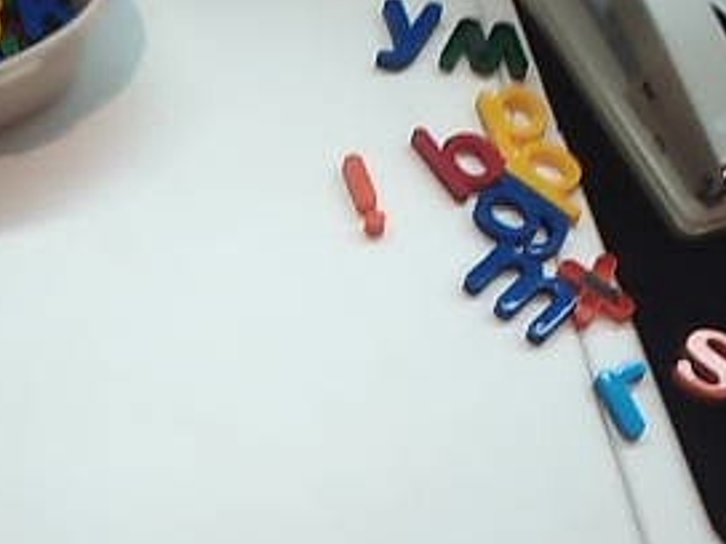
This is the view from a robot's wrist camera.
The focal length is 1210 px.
Q1. Point (399, 324) to point (569, 417), how far? Measure in metres. Just the number.
A1. 0.061

Q2. How far back from the lens is point (569, 417)? Measure in metres. Just the number.
A2. 0.389

Q3. I'm wondering how far point (276, 497) is from point (655, 529). Measure in metres. Just the number.
A3. 0.113

Q4. Need depth of point (545, 116) from the camera. Measure in metres. Just the number.
A4. 0.448

Q5. How far back from the lens is point (655, 529)? Measure in metres. Just the number.
A5. 0.371

Q6. What's the spatial distance between point (321, 404) and point (254, 460)? Measure in metres. Just the number.
A6. 0.029

